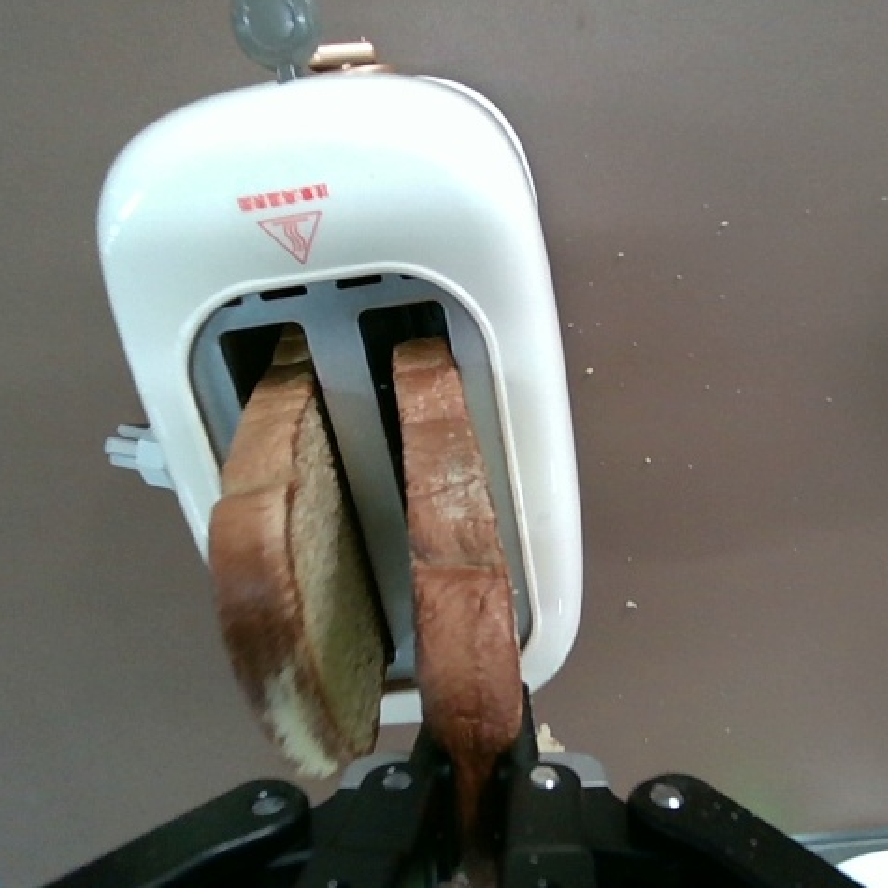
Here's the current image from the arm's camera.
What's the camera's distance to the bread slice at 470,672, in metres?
~0.126 metres
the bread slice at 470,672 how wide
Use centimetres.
~1.7 centimetres
